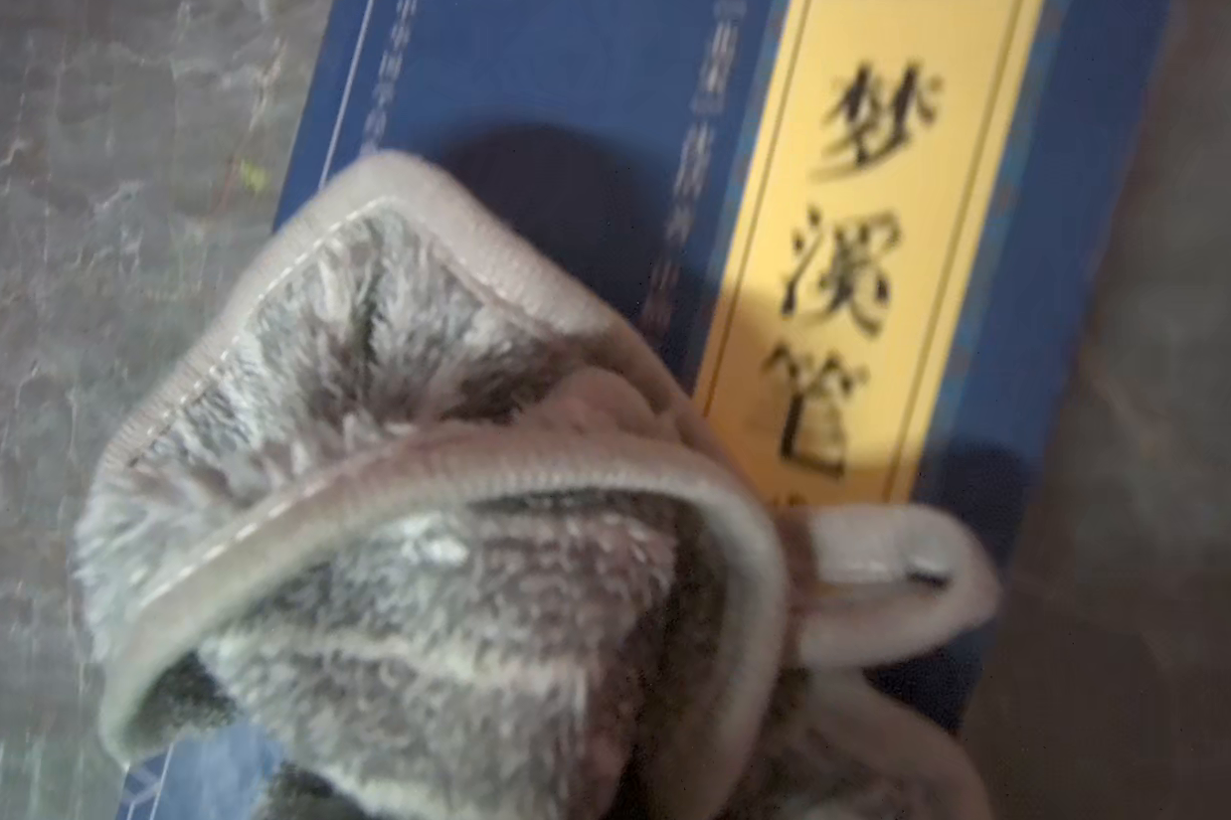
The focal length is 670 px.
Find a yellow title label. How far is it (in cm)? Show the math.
Position in the image: (901, 55)
Opposite edges: (745, 185), (978, 245)
Size in the image = sqrt((978 - 745)^2 + (245 - 185)^2) = 241 px
Physical size: about 3.1 cm
Depth = focal length * physical size / size in the image = 670 * 3.1 / 241 = 8.6 cm
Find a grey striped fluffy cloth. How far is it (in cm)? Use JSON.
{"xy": [431, 543], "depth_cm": 6.6}
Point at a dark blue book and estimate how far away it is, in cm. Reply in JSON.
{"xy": [782, 87], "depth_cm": 9.7}
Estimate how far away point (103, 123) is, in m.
0.170
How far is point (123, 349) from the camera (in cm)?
15.9
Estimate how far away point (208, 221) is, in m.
0.153
